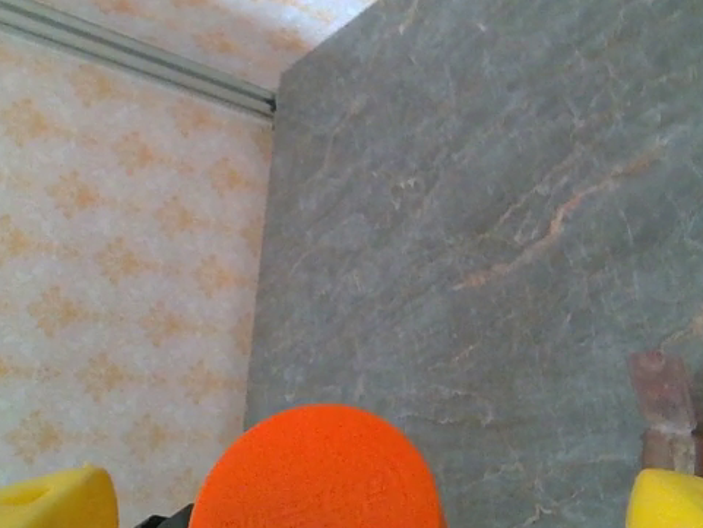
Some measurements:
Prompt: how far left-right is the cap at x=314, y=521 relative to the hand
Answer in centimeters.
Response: Left 1.1 centimeters

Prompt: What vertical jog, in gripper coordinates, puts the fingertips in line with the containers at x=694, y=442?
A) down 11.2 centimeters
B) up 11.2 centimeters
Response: A)

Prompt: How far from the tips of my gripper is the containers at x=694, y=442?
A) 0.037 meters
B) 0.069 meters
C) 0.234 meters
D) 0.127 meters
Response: C)

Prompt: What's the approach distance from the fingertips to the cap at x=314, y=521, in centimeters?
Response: 0.9 centimeters

